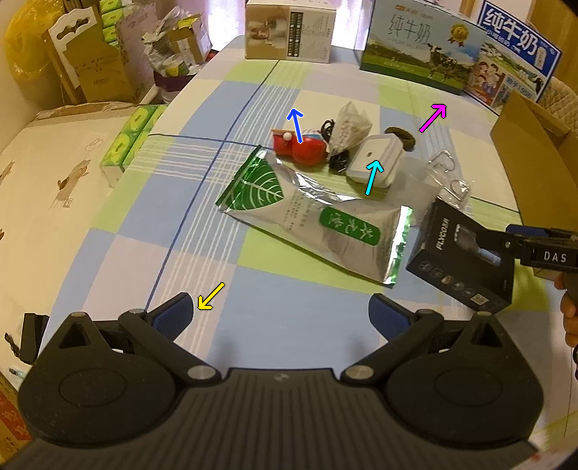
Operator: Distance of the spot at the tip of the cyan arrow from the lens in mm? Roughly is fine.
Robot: 277
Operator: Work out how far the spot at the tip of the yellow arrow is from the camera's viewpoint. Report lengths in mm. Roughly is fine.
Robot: 236
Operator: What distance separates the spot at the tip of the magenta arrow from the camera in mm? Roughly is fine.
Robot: 457
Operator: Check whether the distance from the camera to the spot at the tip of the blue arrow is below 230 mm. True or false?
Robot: False
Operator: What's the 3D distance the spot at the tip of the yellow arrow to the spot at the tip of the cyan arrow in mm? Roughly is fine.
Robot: 235
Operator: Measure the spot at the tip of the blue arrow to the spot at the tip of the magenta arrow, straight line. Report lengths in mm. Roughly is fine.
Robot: 340
